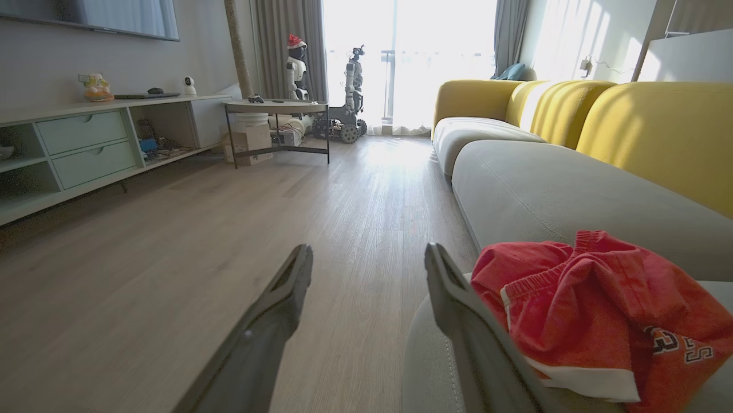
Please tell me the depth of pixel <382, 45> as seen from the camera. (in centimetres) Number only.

357

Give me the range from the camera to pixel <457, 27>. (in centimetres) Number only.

337

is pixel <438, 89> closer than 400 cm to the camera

Yes

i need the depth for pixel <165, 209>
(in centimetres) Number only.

155

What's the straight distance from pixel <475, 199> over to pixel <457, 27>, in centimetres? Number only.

314

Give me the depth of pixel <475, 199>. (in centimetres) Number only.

114

